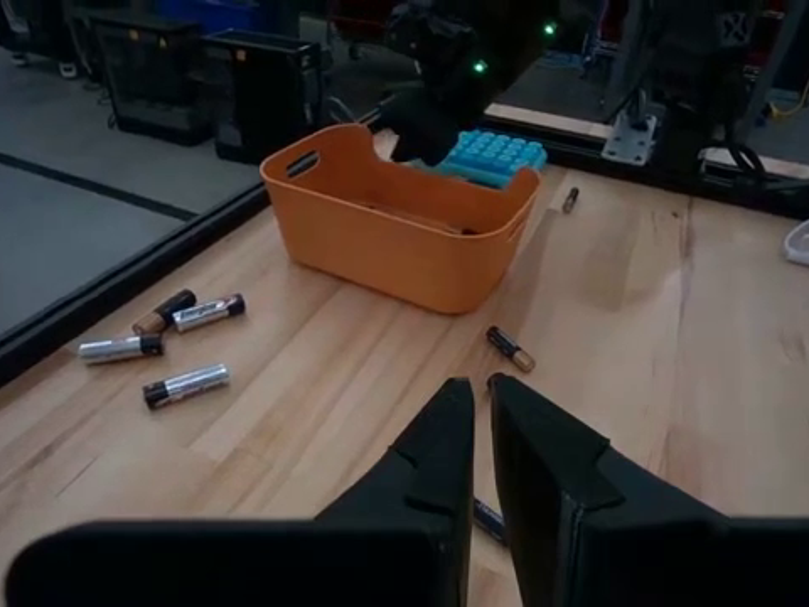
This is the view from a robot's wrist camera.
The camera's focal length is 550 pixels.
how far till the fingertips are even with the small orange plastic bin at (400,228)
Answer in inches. I'd say 10.8 in.
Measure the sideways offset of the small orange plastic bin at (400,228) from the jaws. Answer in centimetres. Should be 2.8 cm to the left.
